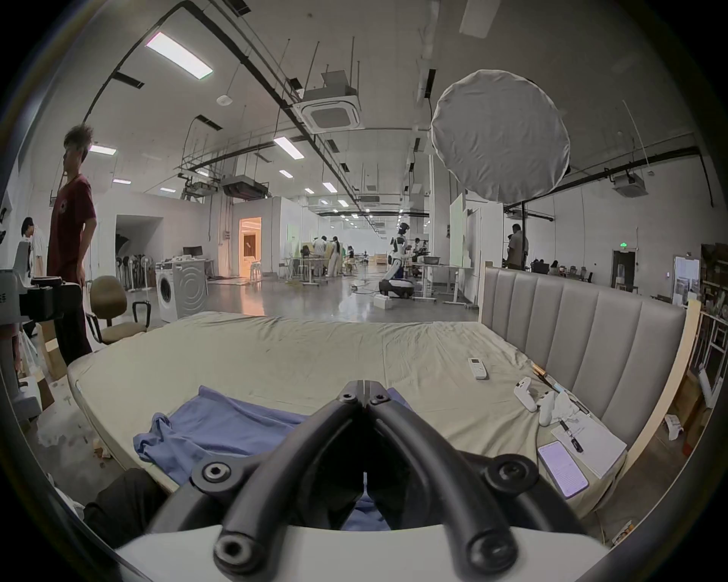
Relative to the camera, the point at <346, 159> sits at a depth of 25.2 feet.
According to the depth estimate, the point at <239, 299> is 13.3 feet from the camera.
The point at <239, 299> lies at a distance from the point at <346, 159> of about 22.6 feet.
